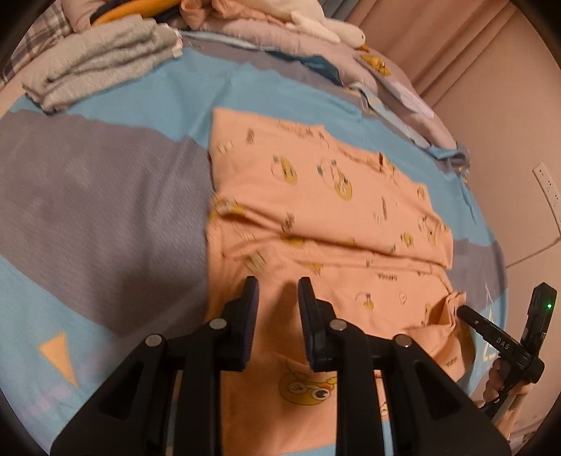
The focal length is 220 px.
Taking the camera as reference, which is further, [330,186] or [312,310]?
[330,186]

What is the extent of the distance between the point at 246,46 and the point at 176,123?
352 millimetres

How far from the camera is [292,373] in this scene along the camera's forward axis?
0.374 feet

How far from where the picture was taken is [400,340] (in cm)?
6.6

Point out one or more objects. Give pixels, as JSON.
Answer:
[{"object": "socket", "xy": [546, 189]}]

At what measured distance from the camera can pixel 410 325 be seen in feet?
0.575

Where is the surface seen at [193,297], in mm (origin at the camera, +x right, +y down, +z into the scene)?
(-54, 42, 121)

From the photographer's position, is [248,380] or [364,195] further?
[364,195]

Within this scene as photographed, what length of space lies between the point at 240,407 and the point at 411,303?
0.632ft

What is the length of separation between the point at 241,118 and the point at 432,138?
65.9 centimetres

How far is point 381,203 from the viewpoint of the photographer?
0.798 feet

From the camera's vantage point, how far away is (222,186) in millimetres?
146

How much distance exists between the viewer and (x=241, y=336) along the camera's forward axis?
0.074 m

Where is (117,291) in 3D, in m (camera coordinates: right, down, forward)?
(-0.098, 0.037, 0.097)

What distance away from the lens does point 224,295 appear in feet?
0.417

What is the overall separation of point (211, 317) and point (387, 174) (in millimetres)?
292

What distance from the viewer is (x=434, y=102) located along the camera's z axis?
1101 millimetres

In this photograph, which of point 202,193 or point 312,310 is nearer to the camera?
point 312,310
